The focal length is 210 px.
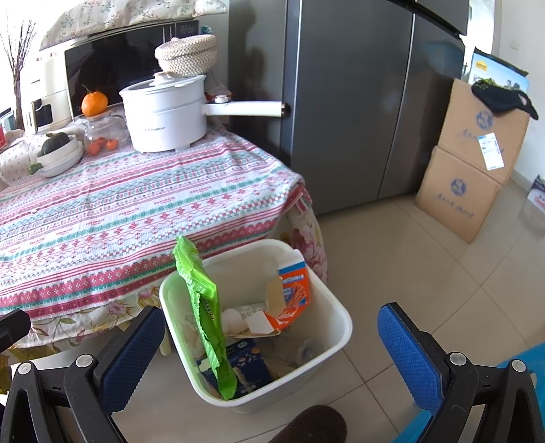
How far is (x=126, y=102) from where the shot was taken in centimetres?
45.7

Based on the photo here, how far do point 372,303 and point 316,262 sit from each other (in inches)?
10.57

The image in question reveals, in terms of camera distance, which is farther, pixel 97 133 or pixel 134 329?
pixel 97 133

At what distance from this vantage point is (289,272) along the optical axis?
38.8 cm

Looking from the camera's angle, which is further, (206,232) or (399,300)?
(399,300)

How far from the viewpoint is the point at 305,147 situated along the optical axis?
25.03 inches

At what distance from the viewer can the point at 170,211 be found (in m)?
0.372

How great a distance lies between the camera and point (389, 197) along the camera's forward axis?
1.060 m

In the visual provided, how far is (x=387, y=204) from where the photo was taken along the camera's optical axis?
101.8cm

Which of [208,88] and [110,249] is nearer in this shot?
[110,249]

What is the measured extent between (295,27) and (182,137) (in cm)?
41.0

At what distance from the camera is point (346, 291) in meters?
0.650

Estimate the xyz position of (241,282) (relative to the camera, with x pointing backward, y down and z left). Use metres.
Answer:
(-0.425, 0.104, 0.056)

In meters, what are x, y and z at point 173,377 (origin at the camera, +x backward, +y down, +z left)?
(-0.432, 0.355, 0.231)

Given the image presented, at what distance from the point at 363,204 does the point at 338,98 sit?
0.545m

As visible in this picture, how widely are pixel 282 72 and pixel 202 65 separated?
0.217m

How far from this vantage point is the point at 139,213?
361 millimetres

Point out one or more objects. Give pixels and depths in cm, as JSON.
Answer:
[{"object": "orange carton", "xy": [293, 292], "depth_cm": 37.5}, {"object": "grey fridge", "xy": [358, 102], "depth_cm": 61.2}, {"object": "green snack bag", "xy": [201, 306], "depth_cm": 20.7}, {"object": "blue box", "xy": [245, 364], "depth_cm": 30.6}, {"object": "white trash bin", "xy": [341, 327], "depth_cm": 30.6}]
